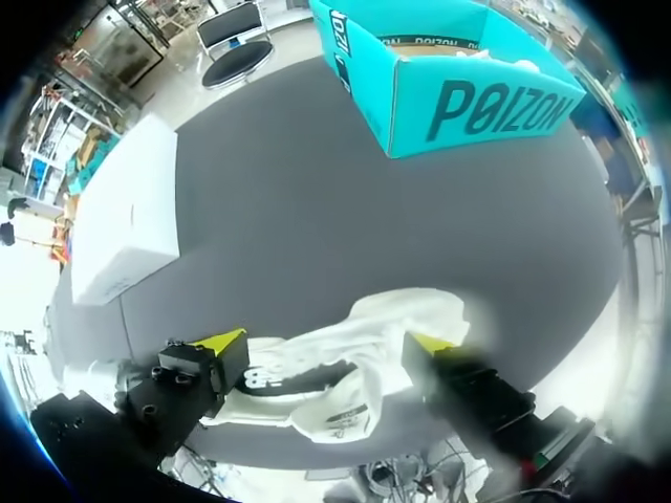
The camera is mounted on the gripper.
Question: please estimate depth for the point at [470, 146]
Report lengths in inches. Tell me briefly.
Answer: It's about 9.7 inches away.

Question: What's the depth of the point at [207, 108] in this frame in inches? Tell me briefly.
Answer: Its depth is about 13.7 inches.

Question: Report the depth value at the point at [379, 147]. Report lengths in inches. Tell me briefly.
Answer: The camera is 10.6 inches from the point at [379, 147].

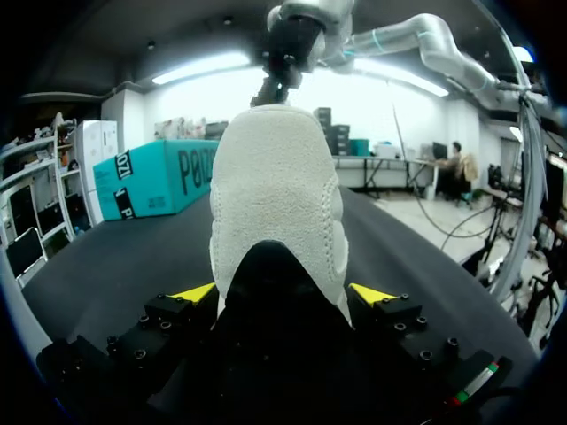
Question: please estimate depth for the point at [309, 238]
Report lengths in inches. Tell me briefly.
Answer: It's about 2.8 inches away.

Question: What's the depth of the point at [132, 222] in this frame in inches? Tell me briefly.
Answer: Its depth is about 12.4 inches.

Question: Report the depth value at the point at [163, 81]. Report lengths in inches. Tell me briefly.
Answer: The camera is 83.3 inches from the point at [163, 81].

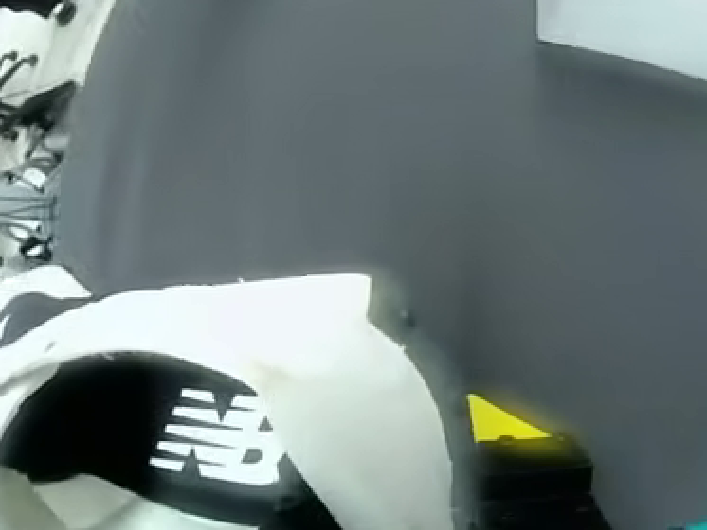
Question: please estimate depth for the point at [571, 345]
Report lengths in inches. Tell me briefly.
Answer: It's about 8.3 inches away.

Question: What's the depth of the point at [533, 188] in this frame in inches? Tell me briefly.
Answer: Its depth is about 8.4 inches.

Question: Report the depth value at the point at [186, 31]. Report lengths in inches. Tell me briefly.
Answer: The camera is 10.5 inches from the point at [186, 31].

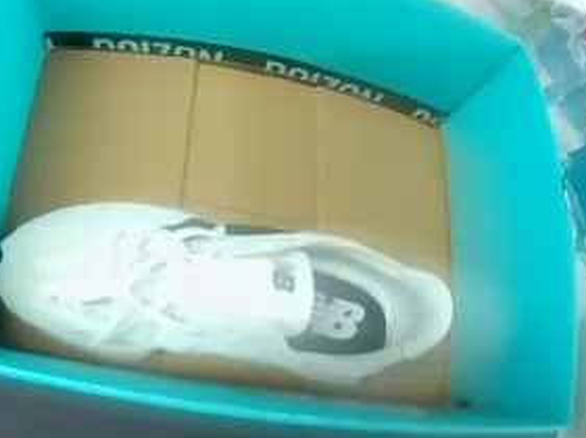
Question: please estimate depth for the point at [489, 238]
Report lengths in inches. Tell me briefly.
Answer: It's about 14.2 inches away.

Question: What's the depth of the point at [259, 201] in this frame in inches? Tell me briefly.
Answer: Its depth is about 14.2 inches.

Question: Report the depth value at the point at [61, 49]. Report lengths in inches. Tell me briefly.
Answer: The camera is 13.6 inches from the point at [61, 49].

